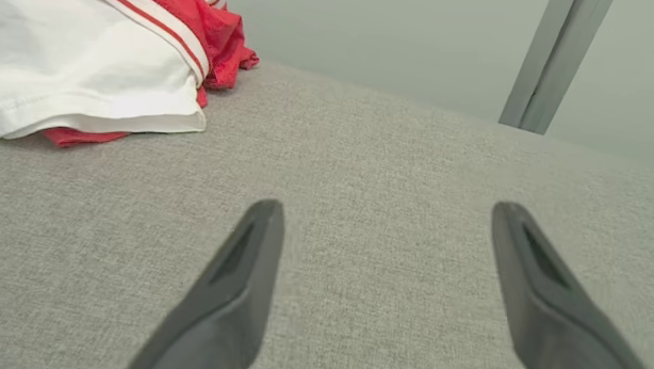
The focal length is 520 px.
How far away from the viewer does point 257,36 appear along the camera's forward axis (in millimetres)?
739

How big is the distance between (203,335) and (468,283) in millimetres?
207

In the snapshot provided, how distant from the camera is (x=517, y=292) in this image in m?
0.085

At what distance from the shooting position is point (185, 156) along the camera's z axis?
1.008 feet

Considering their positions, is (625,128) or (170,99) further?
(625,128)

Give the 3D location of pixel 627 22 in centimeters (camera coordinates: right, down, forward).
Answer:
(40.3, -21.7, 65.8)

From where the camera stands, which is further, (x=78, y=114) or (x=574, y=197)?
(x=574, y=197)

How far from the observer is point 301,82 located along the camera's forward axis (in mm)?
432

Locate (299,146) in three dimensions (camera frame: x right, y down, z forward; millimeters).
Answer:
(-17, -25, 337)

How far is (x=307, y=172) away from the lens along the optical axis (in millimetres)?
315

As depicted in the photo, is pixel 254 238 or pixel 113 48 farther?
pixel 113 48

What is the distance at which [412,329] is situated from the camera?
0.231m

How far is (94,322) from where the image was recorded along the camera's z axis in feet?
0.690

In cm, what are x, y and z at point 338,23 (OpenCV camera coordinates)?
(1.7, -22.1, 71.4)

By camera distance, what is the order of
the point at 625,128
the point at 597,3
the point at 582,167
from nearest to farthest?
1. the point at 582,167
2. the point at 597,3
3. the point at 625,128

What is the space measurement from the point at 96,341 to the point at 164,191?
9.4cm

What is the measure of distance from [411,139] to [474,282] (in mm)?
145

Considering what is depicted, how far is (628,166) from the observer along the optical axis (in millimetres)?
428

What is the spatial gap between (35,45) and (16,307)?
158 mm

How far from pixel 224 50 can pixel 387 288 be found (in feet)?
0.729

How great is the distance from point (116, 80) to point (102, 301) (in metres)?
0.146

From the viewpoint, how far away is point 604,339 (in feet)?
0.229

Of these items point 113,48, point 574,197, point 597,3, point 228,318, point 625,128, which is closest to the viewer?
point 228,318
